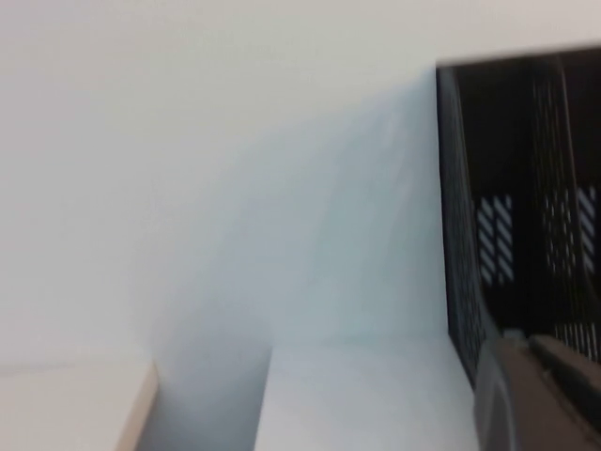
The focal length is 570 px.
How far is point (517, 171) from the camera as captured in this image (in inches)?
21.57

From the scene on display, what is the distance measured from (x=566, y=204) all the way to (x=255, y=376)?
1.229ft

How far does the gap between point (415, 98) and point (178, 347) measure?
370mm

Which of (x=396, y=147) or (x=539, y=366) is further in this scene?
(x=396, y=147)

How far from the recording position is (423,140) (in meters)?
0.550

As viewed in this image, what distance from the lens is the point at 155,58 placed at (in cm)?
53.5

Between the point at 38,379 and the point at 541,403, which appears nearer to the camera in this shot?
the point at 541,403

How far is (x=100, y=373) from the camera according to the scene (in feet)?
2.061

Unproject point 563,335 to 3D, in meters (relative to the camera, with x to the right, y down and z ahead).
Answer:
(0.232, 0.089, 0.497)

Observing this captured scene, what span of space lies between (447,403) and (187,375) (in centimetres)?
29.5

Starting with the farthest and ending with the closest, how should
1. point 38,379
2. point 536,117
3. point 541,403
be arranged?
point 38,379, point 536,117, point 541,403

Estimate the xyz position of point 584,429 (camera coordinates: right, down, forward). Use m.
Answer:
(0.038, 0.026, 0.076)

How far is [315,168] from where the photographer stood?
564 millimetres

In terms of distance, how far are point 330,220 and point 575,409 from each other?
0.501 m

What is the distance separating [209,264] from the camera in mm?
606

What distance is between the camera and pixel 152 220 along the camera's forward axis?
59.1 cm

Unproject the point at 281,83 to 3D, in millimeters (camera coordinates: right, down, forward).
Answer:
(-15, -142, 537)

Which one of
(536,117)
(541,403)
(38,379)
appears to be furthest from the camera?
(38,379)

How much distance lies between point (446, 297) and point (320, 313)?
136 mm

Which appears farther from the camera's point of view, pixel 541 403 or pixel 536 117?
pixel 536 117

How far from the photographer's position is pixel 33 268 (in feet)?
2.020

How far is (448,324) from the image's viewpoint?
2.016 feet

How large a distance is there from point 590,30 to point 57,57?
489 millimetres
